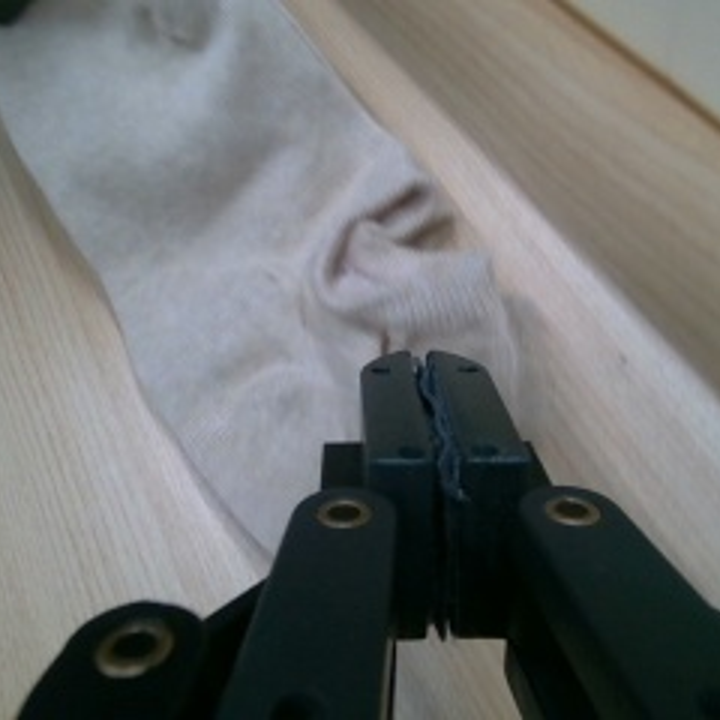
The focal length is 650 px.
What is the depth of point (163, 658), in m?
0.052
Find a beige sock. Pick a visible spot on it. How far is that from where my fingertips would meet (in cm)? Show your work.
Where the fingertips would meet: at (416, 397), depth: about 11.2 cm
Beige sock: at (256, 220), depth: about 16.7 cm
Ahead = object depth - fingertip depth = 16.7 - 11.2 = 5.5 cm
Right of the fingertips: about -3.7 cm
Down from the fingertips: about -4.2 cm
Straight-line distance = sqrt(ahead^2 + right^2 + down^2) = sqrt(5.5^2 + (-3.7)^2 + (-4.2)^2) = 7.8 cm
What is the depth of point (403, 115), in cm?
17.5
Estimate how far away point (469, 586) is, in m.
0.072
